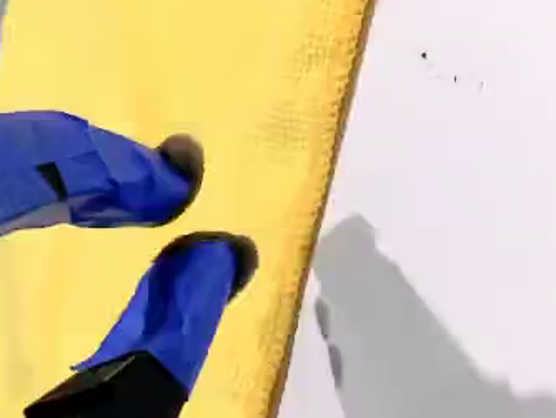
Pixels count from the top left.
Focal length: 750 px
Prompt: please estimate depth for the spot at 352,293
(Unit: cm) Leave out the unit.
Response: 14.7

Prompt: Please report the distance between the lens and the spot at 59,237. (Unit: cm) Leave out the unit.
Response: 28.9

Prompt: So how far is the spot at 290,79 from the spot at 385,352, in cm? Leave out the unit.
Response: 6.3

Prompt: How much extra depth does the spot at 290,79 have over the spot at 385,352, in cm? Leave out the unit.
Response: 2.8

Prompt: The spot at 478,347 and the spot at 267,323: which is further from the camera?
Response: spot at 267,323

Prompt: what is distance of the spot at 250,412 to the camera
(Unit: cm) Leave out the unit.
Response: 16.9

